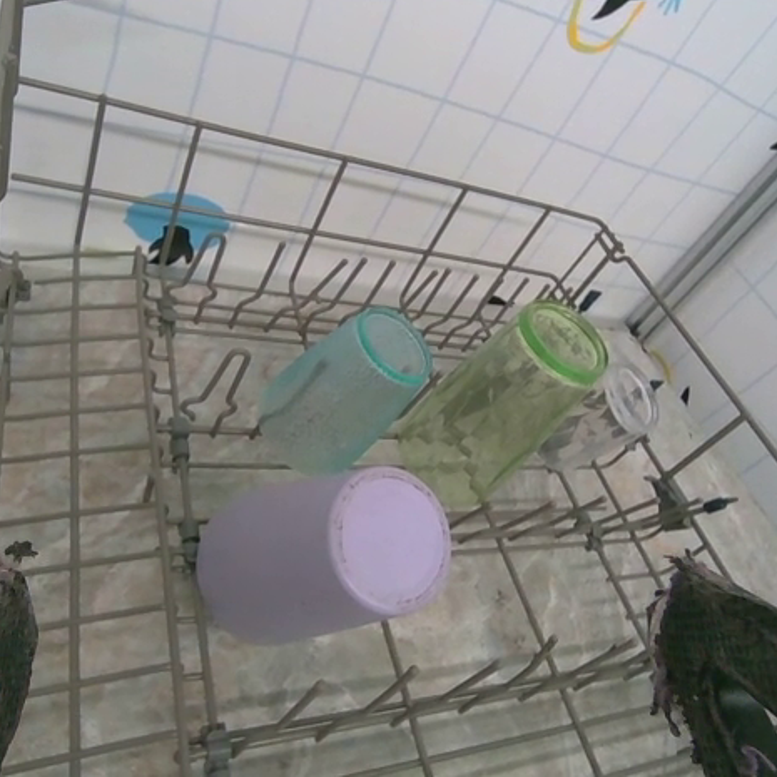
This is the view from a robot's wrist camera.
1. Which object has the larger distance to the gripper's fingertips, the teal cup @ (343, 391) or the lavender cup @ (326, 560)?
teal cup
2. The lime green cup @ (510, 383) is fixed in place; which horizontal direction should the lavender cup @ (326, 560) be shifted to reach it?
right
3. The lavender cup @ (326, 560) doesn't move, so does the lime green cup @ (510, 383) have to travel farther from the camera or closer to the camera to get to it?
closer
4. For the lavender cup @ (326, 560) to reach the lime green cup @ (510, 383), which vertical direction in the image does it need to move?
up
